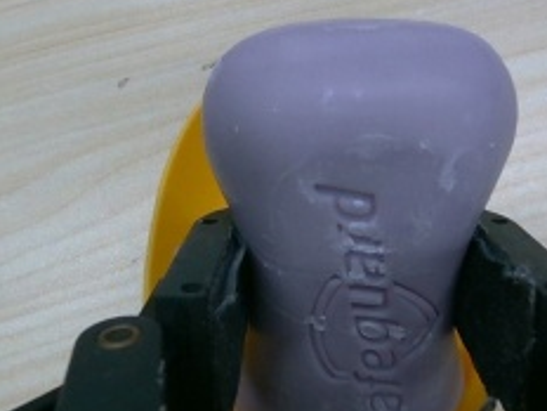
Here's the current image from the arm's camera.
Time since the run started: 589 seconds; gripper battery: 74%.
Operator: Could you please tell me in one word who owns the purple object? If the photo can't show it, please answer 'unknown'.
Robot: Unknown
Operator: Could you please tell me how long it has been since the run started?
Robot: 589 seconds
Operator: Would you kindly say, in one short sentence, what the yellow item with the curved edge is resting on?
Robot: The yellow item is on a light wood-grain surface.
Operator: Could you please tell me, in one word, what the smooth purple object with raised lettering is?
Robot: Soap
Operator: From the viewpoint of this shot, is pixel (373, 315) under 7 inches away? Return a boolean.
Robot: True
